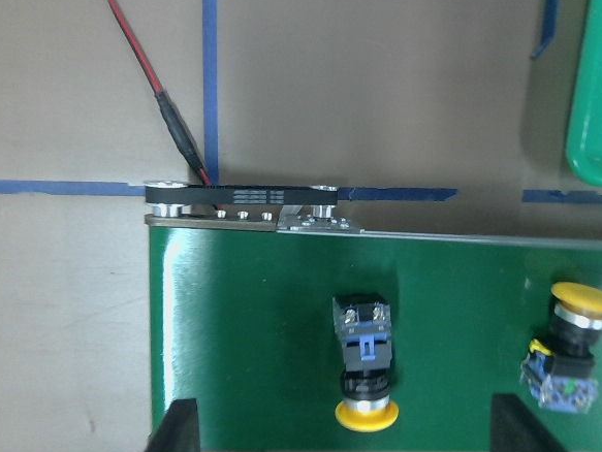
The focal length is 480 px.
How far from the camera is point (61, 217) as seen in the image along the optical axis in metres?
0.383

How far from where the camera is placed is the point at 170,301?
0.316 m

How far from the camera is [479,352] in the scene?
32.6 cm

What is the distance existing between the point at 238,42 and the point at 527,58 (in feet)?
0.741

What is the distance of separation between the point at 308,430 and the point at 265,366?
2.21 inches

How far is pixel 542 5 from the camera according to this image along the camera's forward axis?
0.368 metres

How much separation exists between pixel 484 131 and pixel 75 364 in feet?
1.279

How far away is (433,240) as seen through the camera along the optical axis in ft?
1.031

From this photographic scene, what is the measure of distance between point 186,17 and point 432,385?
32.3cm

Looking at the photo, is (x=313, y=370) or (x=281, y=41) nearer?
(x=313, y=370)

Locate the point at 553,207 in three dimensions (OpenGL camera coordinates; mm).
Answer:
(209, 15, -393)

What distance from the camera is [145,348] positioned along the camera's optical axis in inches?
15.86

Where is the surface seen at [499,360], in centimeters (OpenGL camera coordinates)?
(13.7, -9.3, -32.7)

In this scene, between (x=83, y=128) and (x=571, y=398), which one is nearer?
(x=571, y=398)

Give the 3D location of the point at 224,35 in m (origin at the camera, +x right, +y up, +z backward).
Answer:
(-0.058, 0.145, -0.365)

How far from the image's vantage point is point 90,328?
0.399 meters

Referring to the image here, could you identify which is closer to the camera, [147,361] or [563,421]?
[563,421]

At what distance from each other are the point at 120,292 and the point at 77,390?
0.316ft

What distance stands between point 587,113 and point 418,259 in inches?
7.41

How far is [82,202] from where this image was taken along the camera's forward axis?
38.2cm

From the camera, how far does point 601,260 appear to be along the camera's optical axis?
32.3 cm
